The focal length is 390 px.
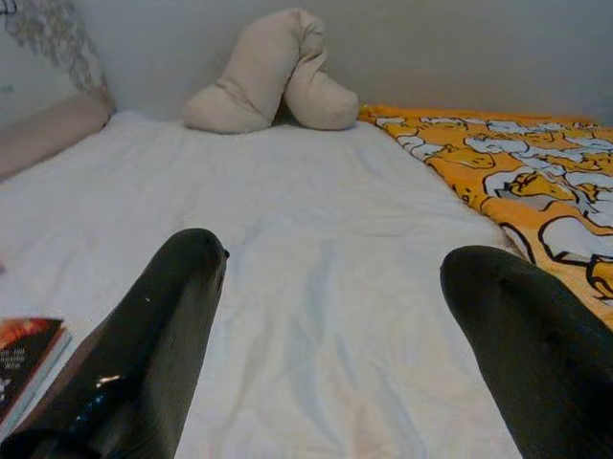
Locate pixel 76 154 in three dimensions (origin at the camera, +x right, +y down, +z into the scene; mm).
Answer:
(-458, -145, 775)

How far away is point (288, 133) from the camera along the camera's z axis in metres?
0.968

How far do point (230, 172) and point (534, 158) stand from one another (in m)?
0.639

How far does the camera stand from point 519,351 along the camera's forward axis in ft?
0.241

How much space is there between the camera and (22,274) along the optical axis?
40.7 centimetres

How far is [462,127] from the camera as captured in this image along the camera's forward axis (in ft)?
3.493

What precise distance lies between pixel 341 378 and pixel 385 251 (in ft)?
0.696

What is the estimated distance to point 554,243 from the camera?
474 millimetres

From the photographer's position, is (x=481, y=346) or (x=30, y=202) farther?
(x=30, y=202)

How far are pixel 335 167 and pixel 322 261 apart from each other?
1.128ft

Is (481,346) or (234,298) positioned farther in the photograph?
(234,298)

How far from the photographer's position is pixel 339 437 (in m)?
0.259

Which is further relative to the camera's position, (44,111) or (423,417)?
(44,111)

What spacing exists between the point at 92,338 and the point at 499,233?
55.5cm

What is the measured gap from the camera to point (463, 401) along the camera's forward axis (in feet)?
0.947

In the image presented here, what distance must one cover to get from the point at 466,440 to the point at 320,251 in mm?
261

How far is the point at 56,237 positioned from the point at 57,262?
2.66 inches

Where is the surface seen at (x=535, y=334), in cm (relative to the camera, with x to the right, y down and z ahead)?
(4.1, 1.9, 6.9)

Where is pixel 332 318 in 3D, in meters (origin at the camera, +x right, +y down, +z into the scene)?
(0.026, 0.087, 0.367)

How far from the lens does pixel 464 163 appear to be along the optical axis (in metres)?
0.781

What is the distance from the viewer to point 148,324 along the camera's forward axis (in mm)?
63

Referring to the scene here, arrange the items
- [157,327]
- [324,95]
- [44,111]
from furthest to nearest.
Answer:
[324,95] → [44,111] → [157,327]

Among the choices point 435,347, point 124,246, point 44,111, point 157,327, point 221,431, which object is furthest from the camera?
point 44,111
